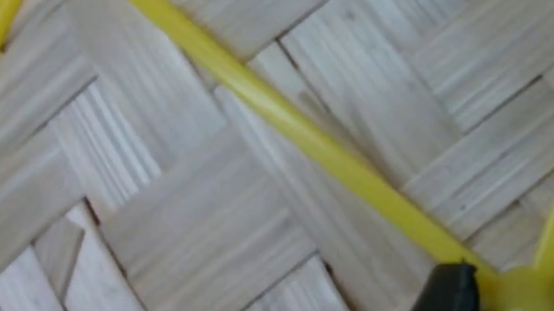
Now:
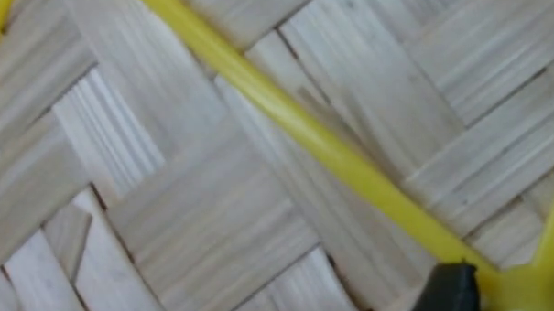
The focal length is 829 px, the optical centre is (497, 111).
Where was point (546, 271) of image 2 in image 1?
moved
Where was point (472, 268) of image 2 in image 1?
on the gripper
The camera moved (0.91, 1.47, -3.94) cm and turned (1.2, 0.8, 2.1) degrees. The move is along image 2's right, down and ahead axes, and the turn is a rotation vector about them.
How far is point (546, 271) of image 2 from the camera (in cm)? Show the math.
Same point in image 1: it moved, so can't triangulate
Depth by eye ~ 11.9 cm
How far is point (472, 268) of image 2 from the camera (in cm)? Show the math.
Same point in image 1: it moves with the camera, so can't triangulate
Depth by eye ~ 11.3 cm
